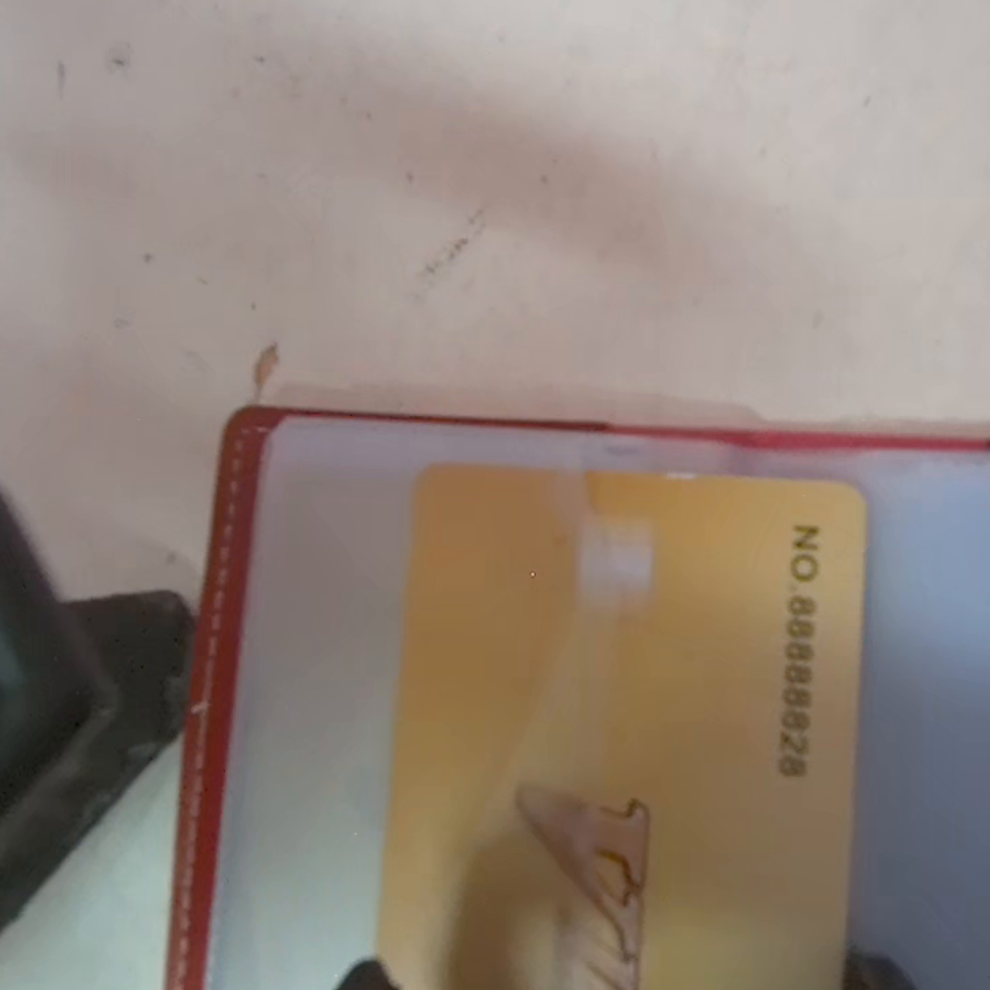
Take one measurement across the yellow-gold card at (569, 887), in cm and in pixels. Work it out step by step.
Physical size ≈ 5.3 cm
Edges: (382, 877), (847, 903)
Apparent size = √((847 − 382)² + (903 − 877)²) = 466 px
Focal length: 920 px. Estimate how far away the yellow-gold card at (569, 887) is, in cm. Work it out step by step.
Distance = focal length × physical size ÷ apparent size = 920 × 5.3 ÷ 466 = 10.5 cm
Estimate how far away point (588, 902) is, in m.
0.099
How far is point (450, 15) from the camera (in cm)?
13.1
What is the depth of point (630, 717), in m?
0.101
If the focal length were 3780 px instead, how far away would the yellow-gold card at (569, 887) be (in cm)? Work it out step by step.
Distance = focal length × physical size ÷ apparent size = 3780 × 5.3 ÷ 466 = 43.0 cm
